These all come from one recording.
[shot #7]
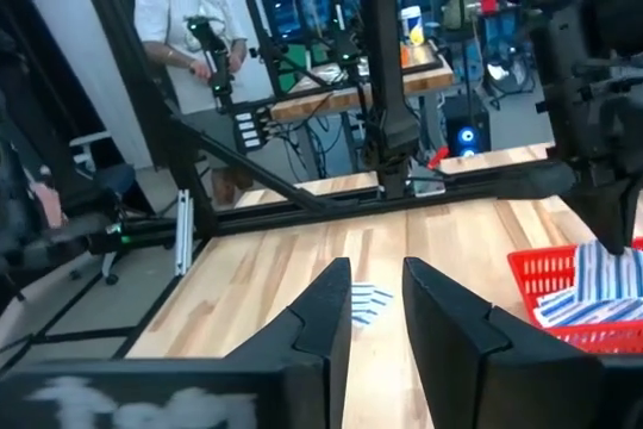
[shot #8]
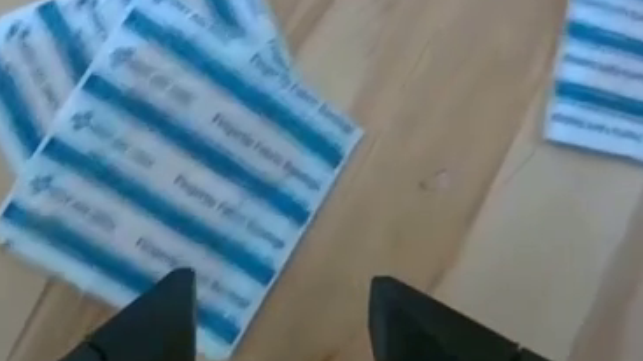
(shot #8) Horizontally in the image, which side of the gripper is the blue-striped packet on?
left
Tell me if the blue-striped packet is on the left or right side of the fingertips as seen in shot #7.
right
